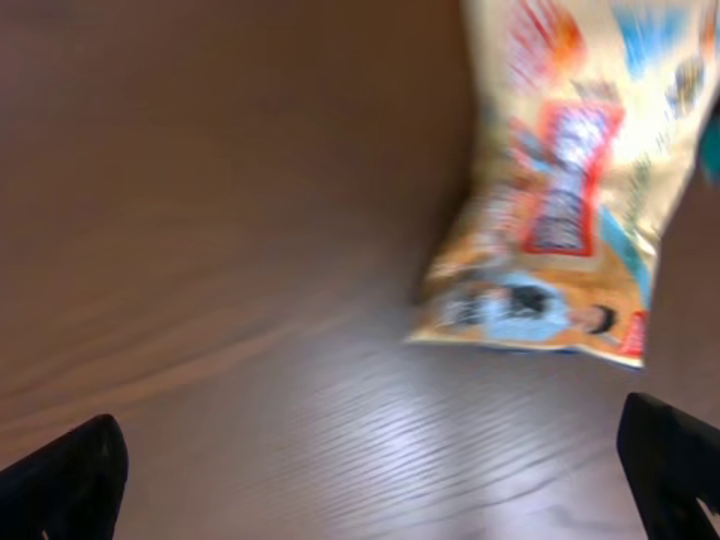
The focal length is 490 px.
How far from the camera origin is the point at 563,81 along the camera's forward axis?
0.754ft

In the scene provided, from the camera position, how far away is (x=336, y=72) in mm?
295

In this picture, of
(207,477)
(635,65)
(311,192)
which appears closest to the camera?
(635,65)

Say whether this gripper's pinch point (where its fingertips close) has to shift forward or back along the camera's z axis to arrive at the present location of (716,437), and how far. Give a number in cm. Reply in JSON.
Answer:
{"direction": "back", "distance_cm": 2.3}

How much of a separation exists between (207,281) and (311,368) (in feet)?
0.309

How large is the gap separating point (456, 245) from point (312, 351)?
13.1cm

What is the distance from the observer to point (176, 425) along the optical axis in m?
0.369

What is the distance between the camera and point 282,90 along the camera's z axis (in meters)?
0.302

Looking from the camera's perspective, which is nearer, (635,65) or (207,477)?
(635,65)

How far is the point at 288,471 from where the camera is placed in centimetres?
36.4

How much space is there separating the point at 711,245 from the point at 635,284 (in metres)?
0.072

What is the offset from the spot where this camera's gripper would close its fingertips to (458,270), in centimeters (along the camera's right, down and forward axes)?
(5.5, -3.4, 17.8)

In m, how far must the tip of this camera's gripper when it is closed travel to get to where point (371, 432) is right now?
0.265

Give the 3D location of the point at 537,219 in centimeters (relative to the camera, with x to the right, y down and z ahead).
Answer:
(9.3, -2.6, 25.6)

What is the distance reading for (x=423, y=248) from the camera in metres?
0.312

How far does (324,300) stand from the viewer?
329 mm

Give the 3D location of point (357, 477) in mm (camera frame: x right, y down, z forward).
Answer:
(-2, 152, 356)

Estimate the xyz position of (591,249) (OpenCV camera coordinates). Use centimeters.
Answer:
(12.2, -1.1, 25.6)

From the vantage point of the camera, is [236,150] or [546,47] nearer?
[546,47]

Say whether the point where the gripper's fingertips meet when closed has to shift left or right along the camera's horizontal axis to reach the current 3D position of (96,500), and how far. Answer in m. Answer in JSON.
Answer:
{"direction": "left", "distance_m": 0.047}

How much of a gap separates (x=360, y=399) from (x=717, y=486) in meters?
0.285

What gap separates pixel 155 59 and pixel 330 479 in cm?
31.4

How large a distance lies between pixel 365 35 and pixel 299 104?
57 millimetres

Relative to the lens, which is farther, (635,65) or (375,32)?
(375,32)

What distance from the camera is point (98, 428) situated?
0.294ft

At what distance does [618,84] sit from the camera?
8.95 inches

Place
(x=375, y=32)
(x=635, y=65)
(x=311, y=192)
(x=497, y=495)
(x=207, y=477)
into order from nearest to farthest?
(x=635, y=65), (x=375, y=32), (x=311, y=192), (x=497, y=495), (x=207, y=477)
